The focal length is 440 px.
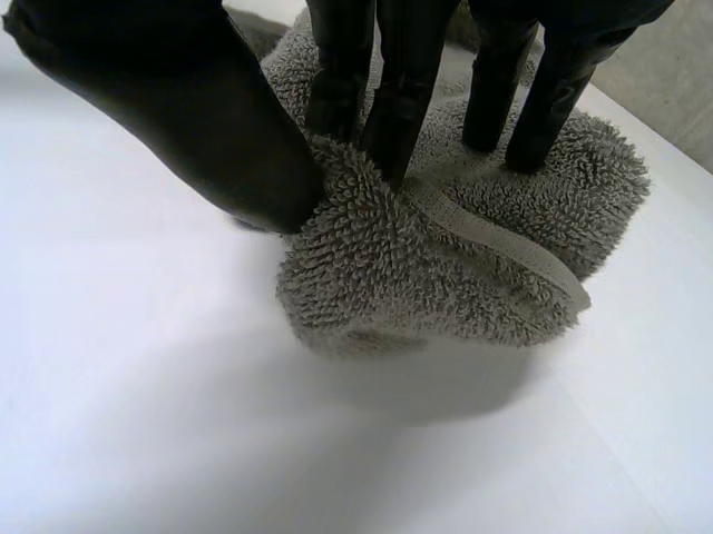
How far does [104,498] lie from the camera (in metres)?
0.188

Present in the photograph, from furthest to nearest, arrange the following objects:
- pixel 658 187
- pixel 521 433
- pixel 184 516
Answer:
1. pixel 658 187
2. pixel 521 433
3. pixel 184 516

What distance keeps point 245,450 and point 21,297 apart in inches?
5.65

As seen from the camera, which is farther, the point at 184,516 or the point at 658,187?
the point at 658,187

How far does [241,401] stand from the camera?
8.83 inches

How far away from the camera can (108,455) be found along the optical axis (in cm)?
19.8

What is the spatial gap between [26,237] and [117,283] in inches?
2.42

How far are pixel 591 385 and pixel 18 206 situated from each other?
381mm

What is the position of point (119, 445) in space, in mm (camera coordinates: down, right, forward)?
(84, -107, 201)

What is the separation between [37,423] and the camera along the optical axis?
7.83 inches

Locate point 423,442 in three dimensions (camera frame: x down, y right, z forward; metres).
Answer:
(0.099, 0.039, 0.241)

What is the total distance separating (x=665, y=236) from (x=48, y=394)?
498 mm

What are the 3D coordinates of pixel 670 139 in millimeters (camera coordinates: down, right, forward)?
(-181, 464, 635)

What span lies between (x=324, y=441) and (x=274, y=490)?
0.033 metres

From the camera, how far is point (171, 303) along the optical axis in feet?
0.797

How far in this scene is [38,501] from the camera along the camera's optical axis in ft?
0.600

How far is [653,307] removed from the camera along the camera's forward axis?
34.5 cm

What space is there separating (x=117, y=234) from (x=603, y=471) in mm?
323

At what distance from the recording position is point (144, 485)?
0.633 ft

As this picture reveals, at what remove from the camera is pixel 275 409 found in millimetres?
227

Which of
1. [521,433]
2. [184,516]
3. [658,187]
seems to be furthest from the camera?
[658,187]

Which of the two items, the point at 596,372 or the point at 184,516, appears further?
the point at 596,372
